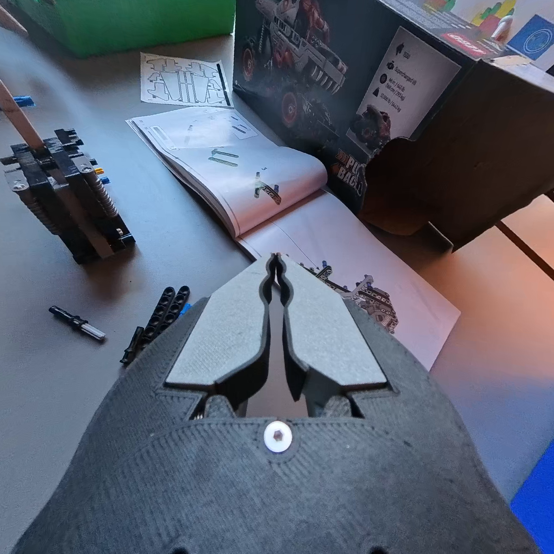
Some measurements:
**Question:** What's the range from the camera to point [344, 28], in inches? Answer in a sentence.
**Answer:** Point [344, 28] is at a depth of 7.4 inches.

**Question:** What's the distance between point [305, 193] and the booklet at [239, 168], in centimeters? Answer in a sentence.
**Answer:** As the crow flies, point [305, 193] to the booklet at [239, 168] is 7.0 centimeters.

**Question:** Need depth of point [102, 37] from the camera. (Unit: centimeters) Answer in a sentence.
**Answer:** Point [102, 37] appears at a camera distance of 28.7 centimeters.

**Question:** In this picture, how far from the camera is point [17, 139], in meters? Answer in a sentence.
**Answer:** From where the picture was taken, point [17, 139] is about 0.214 meters away.

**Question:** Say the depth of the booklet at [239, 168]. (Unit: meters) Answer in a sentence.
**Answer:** Relative to the camera, the booklet at [239, 168] sits at a depth of 0.223 meters.

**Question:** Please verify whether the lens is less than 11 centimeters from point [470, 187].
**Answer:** Nope.

